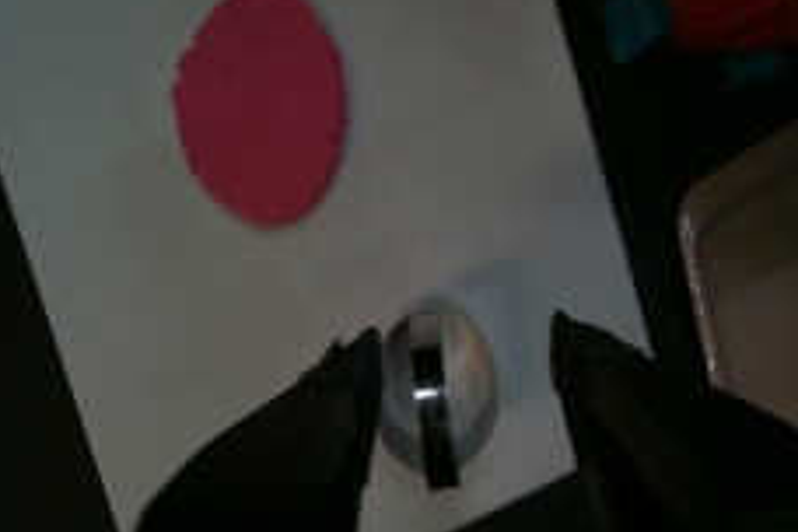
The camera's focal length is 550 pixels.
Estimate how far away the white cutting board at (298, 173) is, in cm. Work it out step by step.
Physical size ~ 28.6 cm
Edges: (30, 249), (579, 94)
Apparent size = sqrt((579 - 30)**2 + (249 - 94)**2) = 570 px
Distance = focal length * physical size / apparent size = 550 * 28.6 / 570 = 27.6 cm
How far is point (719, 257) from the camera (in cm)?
26.1
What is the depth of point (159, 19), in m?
0.274
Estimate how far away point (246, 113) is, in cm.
27.0
